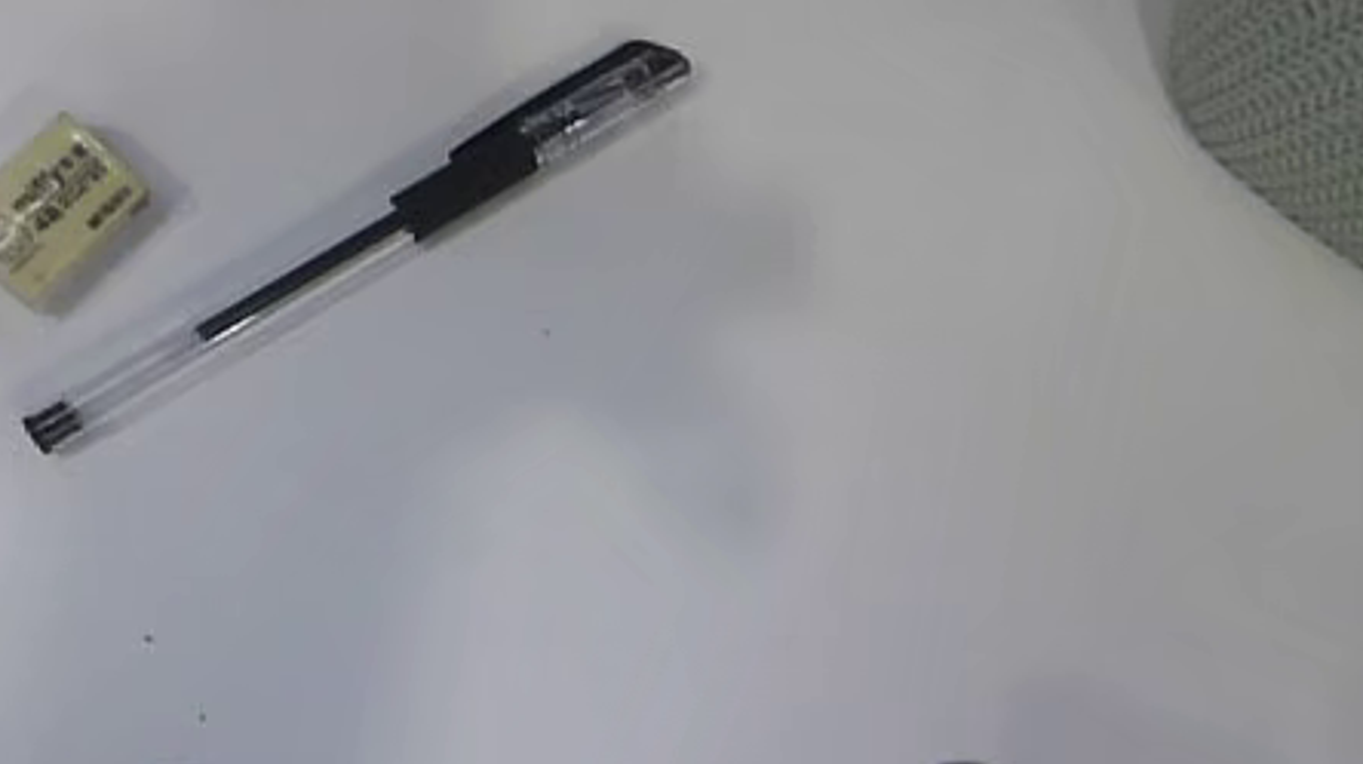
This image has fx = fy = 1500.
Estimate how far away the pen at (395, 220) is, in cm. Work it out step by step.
Actual size ≈ 15.0 cm
Opposite edges: (32, 434), (678, 55)
Size in the image = √((678 - 32)² + (434 - 55)²) = 749 px
Depth = focal length × actual size / size in the image = 1500 × 15.0 / 749 = 30.0 cm
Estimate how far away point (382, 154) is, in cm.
30.8
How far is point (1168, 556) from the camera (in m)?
0.329
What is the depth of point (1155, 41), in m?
0.339
